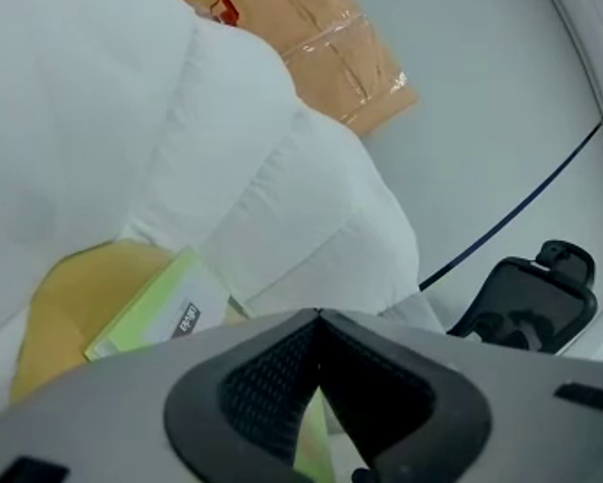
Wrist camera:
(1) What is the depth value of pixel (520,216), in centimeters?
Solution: 131.2
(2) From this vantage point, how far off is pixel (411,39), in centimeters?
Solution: 100.2
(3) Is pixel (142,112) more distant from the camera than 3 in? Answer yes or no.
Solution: Yes.
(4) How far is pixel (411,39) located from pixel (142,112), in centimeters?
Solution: 136.4
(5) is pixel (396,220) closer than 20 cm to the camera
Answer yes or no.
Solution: No.
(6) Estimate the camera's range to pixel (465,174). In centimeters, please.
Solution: 122.7
